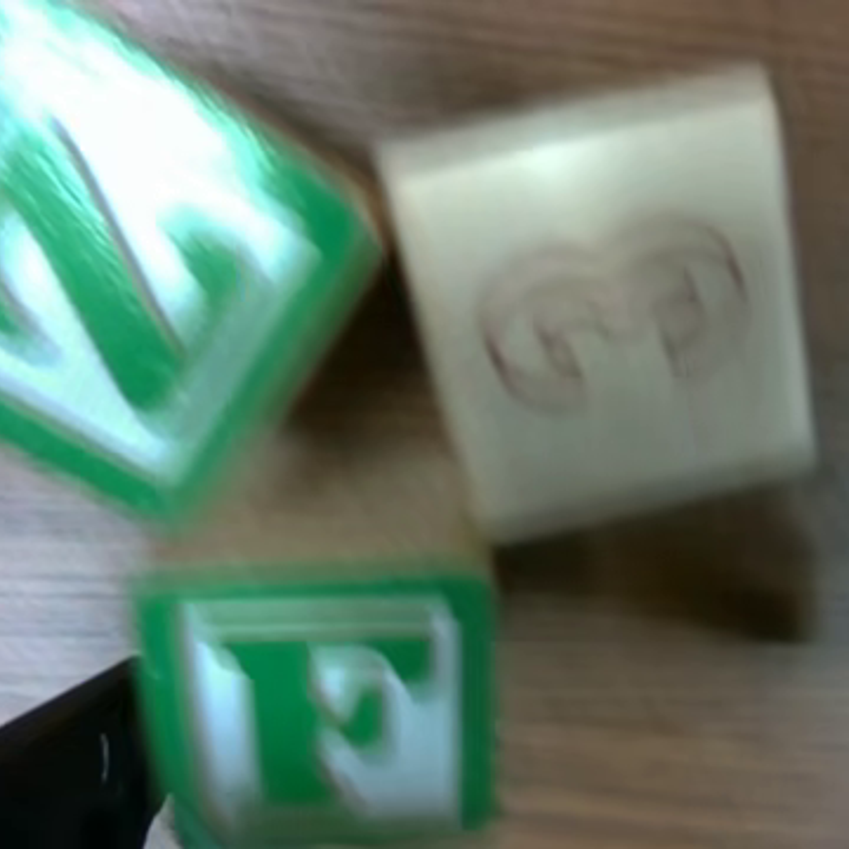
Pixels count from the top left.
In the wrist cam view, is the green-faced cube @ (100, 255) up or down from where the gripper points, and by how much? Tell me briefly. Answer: Just 2.3 inches up.
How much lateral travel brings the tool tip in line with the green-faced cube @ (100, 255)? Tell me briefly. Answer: Roughly 1.2 inches to the left.
